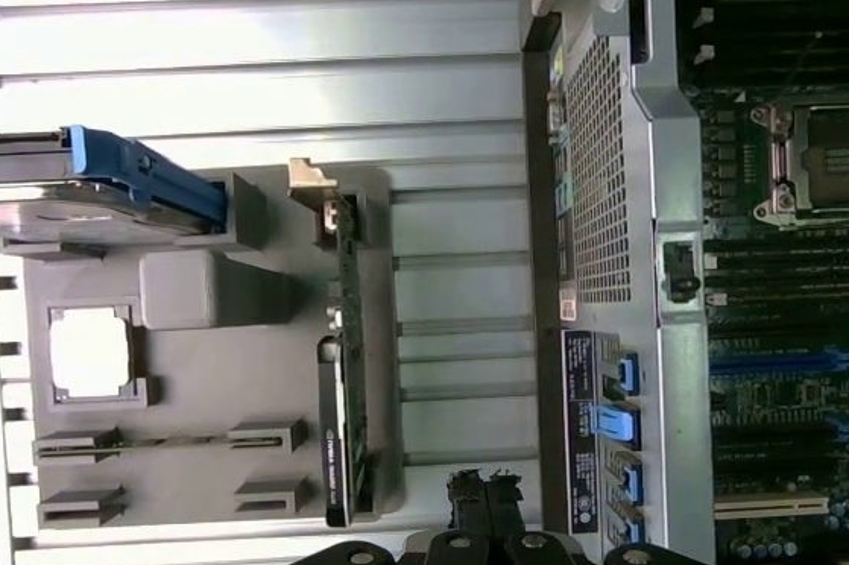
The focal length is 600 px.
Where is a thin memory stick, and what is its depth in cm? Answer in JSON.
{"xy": [163, 441], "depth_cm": 34.6}
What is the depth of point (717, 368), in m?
0.34
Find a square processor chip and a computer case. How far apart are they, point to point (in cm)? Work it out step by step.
Square processor chip: pixel (88, 357), depth ≈ 33.8 cm
Computer case: pixel (605, 179), depth ≈ 24.7 cm
Offset in the image plane ≈ 28.1 cm
Depth offset = 33.8 − 24.7 = 9.1 cm
Straight-line distance = √(offset in the image plane² + depth offset²) = √(28.1² + 9.1²) = 29.5 cm
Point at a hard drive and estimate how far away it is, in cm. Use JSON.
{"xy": [135, 176], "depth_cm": 22.1}
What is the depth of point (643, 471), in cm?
21.6
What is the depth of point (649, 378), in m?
0.21
